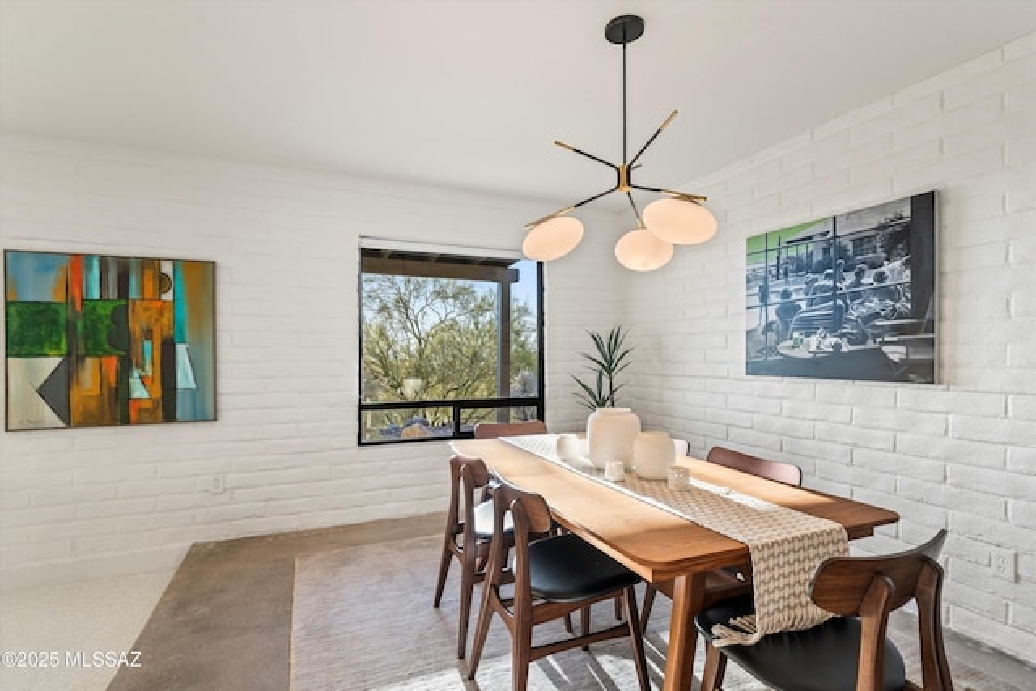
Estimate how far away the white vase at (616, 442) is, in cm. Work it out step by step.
Edge pixels: (603, 407), (603, 468)
Real span ≈ 24.3 cm
Apparent span = 468 - 407 = 61 px
Focal length ≈ 500 px
Depth = focal length * real span / apparent span = 500 * 24.3 / 61 = 199.2 cm
